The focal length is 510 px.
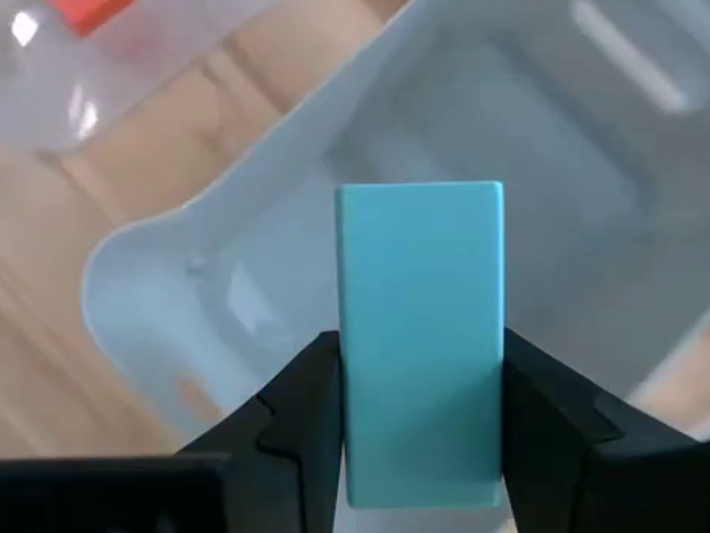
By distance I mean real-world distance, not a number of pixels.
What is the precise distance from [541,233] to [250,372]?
14.2 cm

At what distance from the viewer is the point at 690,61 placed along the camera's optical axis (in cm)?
15.7

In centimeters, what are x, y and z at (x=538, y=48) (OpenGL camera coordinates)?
(7.4, 8.8, -20.1)

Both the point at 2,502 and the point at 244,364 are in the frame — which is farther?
the point at 244,364

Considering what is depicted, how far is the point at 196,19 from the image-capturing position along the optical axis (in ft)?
0.772

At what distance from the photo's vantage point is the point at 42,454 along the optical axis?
0.218m

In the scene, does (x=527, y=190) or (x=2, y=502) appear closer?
(x=2, y=502)

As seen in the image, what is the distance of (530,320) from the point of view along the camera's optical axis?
0.220 metres

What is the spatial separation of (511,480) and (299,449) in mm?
41

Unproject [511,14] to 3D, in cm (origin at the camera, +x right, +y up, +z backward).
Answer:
(6.1, 9.8, -19.4)

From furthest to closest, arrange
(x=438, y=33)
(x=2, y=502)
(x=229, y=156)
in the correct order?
(x=229, y=156) > (x=438, y=33) > (x=2, y=502)

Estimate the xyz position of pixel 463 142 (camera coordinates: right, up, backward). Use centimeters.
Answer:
(4.9, 5.6, -22.6)

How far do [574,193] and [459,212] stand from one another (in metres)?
0.158

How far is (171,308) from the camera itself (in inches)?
7.66

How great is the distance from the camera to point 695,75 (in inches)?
6.23

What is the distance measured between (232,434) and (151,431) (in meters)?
0.179

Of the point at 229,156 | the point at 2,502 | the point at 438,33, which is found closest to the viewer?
the point at 2,502

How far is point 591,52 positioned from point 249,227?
0.499 feet

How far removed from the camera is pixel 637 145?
198 mm

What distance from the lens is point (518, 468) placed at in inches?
3.19

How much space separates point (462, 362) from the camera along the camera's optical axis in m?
0.088

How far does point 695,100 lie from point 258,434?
17.8 centimetres

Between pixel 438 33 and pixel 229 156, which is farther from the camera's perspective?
pixel 229 156
